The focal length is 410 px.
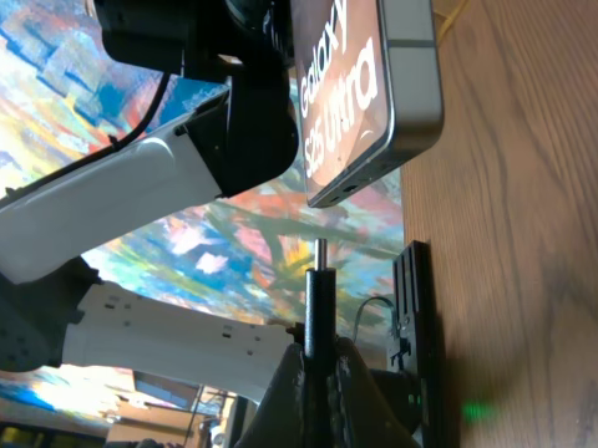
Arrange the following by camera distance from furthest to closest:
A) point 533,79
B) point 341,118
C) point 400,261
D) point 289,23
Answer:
point 400,261
point 533,79
point 289,23
point 341,118

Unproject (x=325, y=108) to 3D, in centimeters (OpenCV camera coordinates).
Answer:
(0.6, -2.7, 9.4)

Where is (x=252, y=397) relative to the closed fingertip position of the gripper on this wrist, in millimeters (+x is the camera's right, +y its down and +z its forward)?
(-44, 124, 274)

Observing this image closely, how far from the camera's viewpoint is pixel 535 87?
1.310 feet

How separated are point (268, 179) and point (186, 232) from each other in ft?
3.38

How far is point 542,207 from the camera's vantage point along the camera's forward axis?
1.140 ft

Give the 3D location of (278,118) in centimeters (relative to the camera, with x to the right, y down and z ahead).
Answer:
(-1.3, -6.7, 25.9)

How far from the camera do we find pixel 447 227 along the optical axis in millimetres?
496

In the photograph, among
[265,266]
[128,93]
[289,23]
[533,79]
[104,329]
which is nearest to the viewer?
[289,23]

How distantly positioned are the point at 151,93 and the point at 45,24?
0.22m

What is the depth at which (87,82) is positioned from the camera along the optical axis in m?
0.85

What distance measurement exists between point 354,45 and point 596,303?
0.974 feet

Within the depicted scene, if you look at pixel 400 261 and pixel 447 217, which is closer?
pixel 447 217

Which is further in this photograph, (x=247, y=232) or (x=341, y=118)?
(x=247, y=232)

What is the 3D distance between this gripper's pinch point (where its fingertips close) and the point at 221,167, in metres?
0.20

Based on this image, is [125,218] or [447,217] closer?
[125,218]

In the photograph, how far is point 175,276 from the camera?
58.00 inches

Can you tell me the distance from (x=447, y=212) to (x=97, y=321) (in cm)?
40.3

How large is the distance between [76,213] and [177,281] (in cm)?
126.8

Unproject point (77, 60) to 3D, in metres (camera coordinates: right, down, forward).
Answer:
(-0.446, -0.331, 0.817)

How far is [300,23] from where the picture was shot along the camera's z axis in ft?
0.39

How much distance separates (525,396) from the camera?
0.31 m

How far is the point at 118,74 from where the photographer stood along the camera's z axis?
2.696ft

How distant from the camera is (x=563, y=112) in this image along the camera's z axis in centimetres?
35.2

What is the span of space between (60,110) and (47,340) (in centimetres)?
77.0

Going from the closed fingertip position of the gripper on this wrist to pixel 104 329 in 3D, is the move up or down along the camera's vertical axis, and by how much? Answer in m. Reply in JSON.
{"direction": "down", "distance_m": 0.053}

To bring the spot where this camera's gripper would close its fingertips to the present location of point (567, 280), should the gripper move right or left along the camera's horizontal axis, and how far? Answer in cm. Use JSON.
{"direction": "right", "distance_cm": 20.4}
